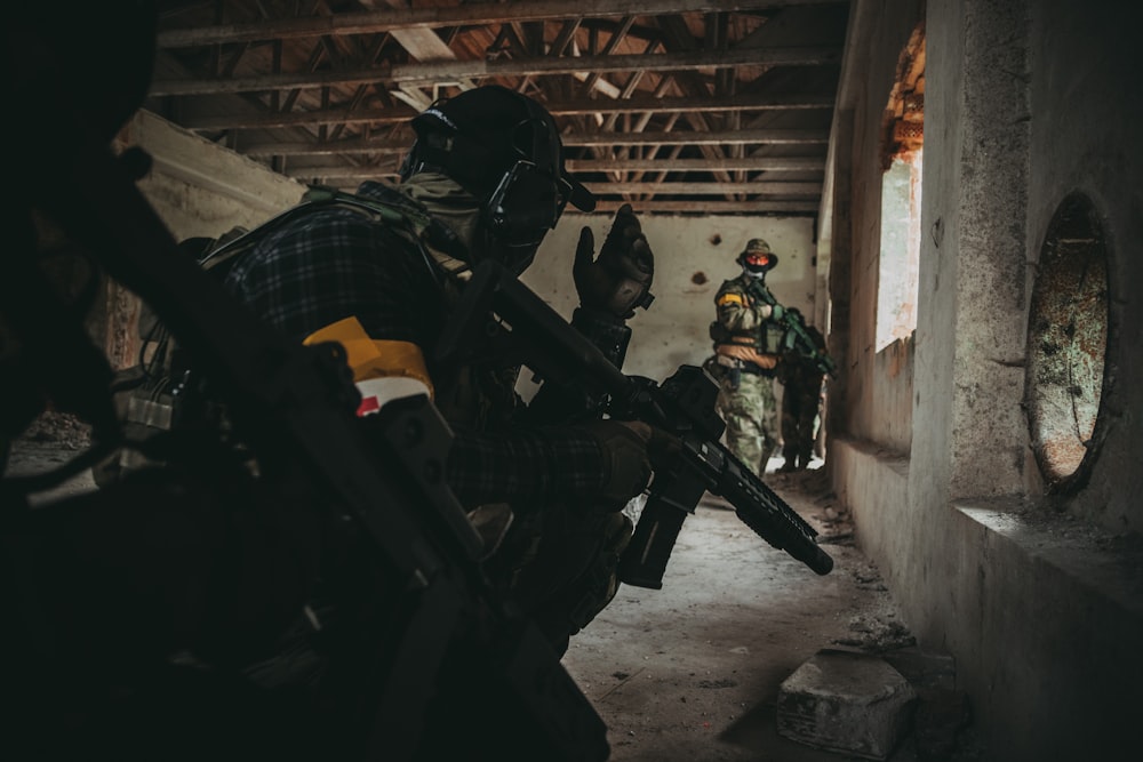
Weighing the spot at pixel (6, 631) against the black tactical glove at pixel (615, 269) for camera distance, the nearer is the spot at pixel (6, 631).
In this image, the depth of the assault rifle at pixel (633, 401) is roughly 53.1 inches.
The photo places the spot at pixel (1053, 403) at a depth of 56.7 inches.
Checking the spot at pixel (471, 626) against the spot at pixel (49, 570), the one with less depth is the spot at pixel (49, 570).
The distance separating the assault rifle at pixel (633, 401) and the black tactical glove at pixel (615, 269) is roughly 13.0 inches.
